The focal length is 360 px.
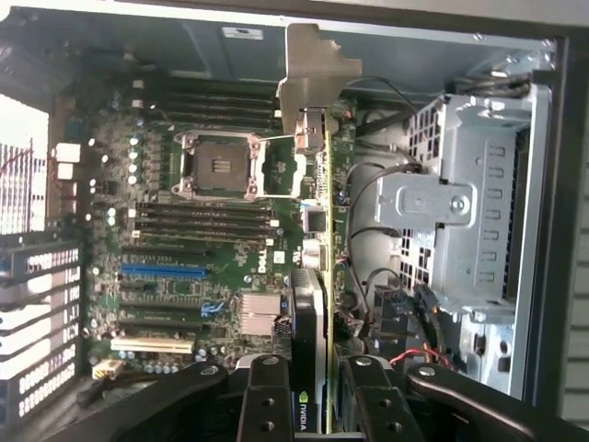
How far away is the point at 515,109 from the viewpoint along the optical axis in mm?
276

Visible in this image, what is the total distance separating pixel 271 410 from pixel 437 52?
11.82 inches

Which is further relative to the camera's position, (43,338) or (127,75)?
(127,75)

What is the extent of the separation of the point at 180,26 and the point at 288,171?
6.81 inches

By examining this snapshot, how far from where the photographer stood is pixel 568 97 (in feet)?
0.835

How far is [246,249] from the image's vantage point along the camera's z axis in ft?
1.299

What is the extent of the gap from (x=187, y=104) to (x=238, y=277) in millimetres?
195

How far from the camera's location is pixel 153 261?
0.393 m

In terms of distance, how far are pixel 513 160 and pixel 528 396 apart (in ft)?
0.641

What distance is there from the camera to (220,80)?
15.22 inches

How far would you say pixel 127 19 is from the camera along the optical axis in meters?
0.263

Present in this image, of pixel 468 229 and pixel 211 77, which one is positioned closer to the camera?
pixel 468 229

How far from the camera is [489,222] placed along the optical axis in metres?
0.325

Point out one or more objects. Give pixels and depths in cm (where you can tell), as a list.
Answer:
- motherboard [222,259]: 39.7 cm
- cables [354,197]

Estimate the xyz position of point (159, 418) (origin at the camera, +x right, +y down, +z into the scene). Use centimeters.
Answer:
(-3.0, 4.3, 8.0)

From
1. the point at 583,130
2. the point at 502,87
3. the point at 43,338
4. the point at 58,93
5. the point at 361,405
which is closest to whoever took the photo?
the point at 361,405

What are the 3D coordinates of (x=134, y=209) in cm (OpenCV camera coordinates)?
(-16.6, -1.6, 37.8)

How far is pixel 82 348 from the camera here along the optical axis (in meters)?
0.396
